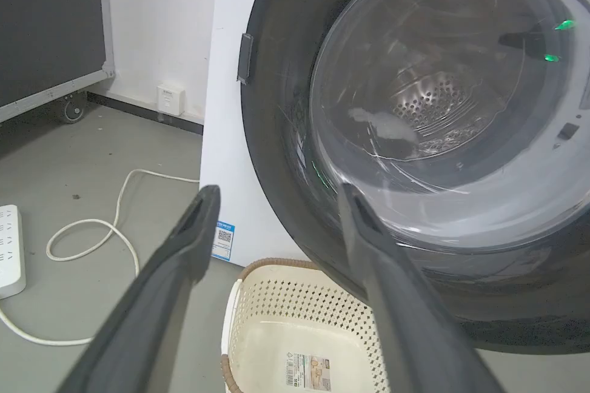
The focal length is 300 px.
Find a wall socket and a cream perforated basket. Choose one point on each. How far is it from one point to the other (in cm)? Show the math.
Wall socket: at (170, 91), depth ≈ 107.6 cm
Cream perforated basket: at (299, 326), depth ≈ 58.5 cm
Difference in the image plane ≈ 74.7 cm
Depth difference = 107.6 − 58.5 = 49.1 cm
Distance = √(difference in the image plane² + depth difference²) = √(74.7² + 49.1²) = 89.4 cm
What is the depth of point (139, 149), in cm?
100.2
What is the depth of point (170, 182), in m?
0.884
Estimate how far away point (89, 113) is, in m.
1.138
